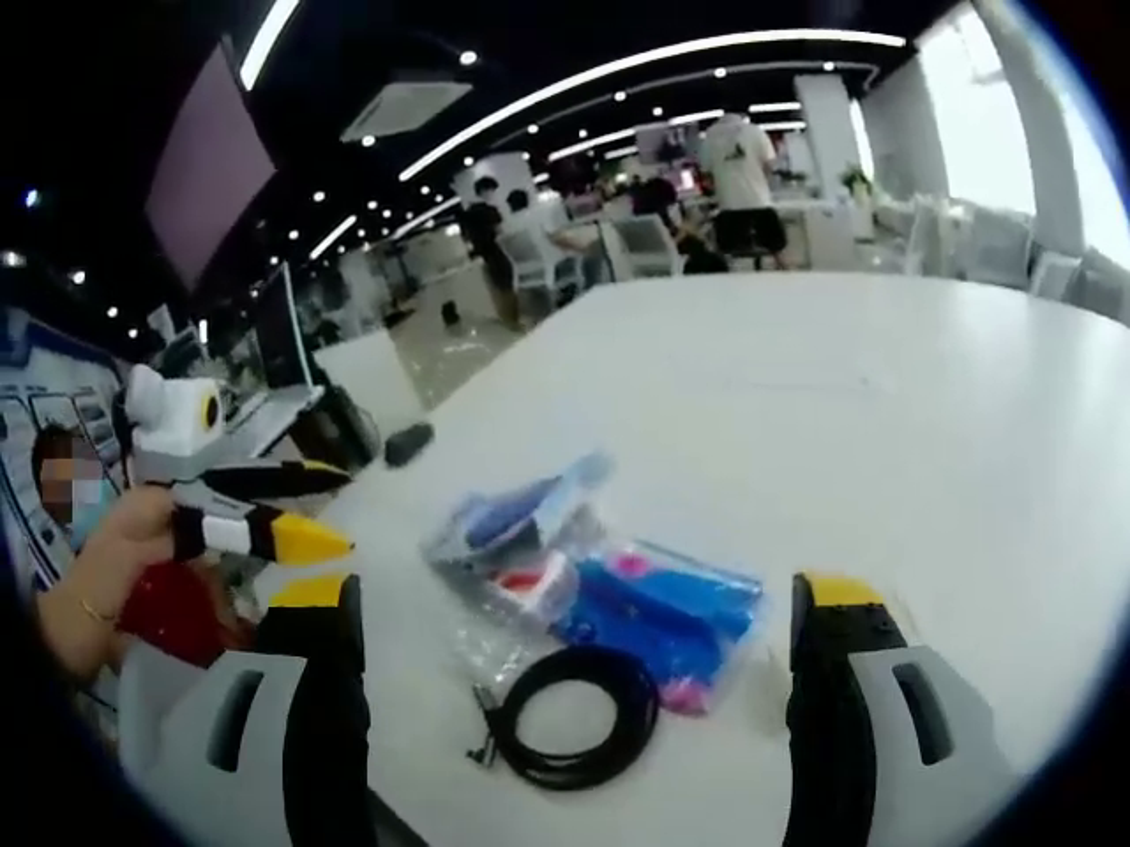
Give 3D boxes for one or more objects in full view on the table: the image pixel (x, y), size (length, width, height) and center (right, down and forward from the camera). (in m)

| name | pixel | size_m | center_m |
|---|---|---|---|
| blue plastic package | [685, 618] | [0.124, 0.108, 0.041] | [0.064, 0.126, 0.225] |

